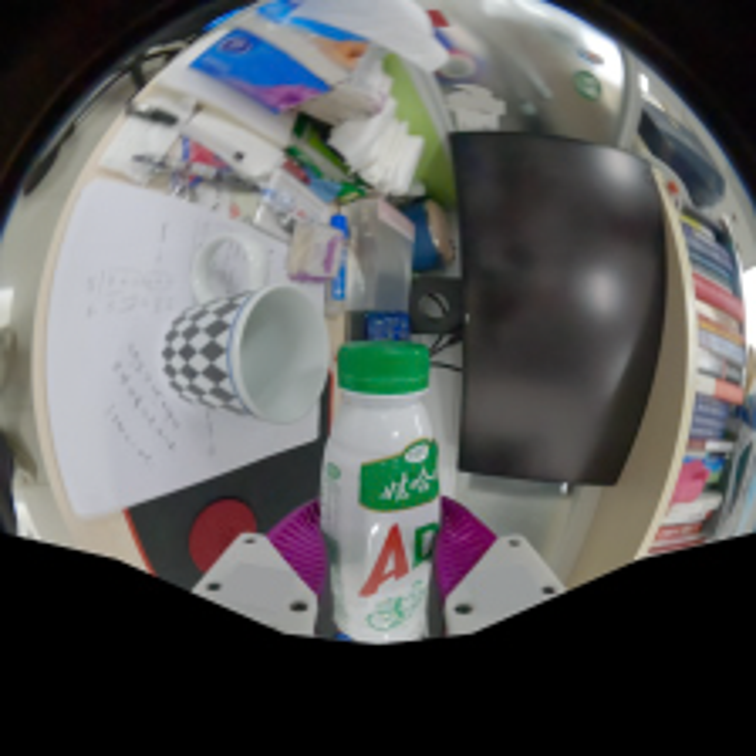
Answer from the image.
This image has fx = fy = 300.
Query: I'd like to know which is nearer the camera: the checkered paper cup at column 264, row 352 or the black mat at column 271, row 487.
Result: checkered paper cup
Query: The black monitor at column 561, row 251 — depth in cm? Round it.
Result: 31
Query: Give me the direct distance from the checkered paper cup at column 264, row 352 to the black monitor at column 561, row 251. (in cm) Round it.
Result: 37
